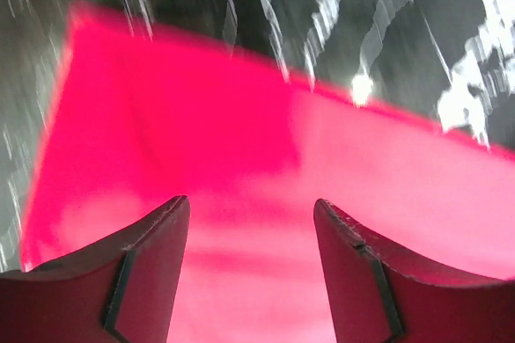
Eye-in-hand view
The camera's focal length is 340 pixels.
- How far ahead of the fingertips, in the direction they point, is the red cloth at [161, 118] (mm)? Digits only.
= 23
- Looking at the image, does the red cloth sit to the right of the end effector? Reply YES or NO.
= NO
